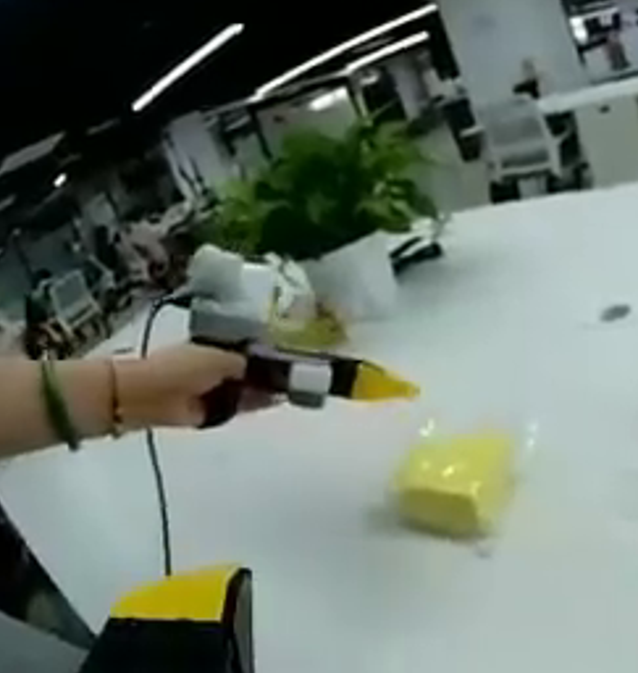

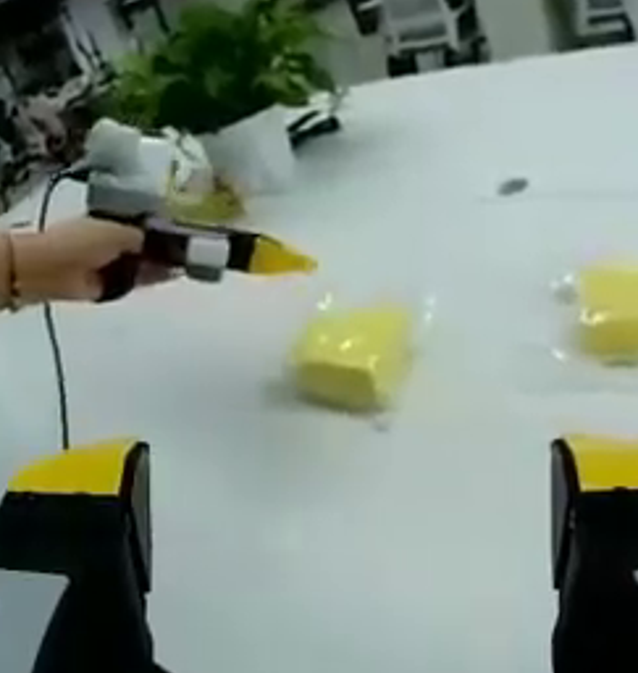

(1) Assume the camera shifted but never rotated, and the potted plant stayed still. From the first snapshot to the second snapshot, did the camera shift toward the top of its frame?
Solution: No.
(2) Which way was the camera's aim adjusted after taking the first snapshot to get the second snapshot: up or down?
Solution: Down.
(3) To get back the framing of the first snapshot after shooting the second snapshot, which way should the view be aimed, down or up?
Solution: Up.
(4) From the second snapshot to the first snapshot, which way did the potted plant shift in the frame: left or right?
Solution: Right.
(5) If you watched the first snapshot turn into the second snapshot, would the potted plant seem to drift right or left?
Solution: Left.
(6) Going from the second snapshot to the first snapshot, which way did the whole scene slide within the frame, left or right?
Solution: Right.
